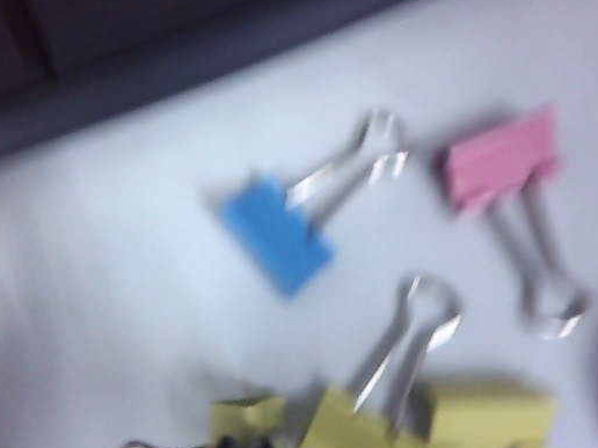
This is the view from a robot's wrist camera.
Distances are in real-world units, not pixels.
> How far is the spot at pixel (x=137, y=269) away from the spot at pixel (x=480, y=166)? Reply in plain English.
Around 8.4 centimeters.
> How far away does the spot at pixel (x=82, y=89) sit from the point where this was shot? Reply in plain English.
11.6 centimeters, roughly.
> For the log: distance between the spot at pixel (x=512, y=61) and the spot at pixel (x=559, y=350)? Reply in plain English.
About 7.0 centimeters apart.
> If I drew a straight line from the spot at pixel (x=415, y=203) to the spot at pixel (x=82, y=89), how long would it be? Reply in plain English.
8.0 centimeters
> From the viewpoint of this shot, is the spot at pixel (x=137, y=269) under 10 centimeters away? Write 1 for yes and 0 for no.
0
> What's the range from the camera to the spot at pixel (x=480, y=166)? Reply in plain English.
I'd say 12.0 centimeters.
> Give the depth of the spot at pixel (x=512, y=61) relative to the camera. Reply in plain English.
Around 13.2 centimeters.
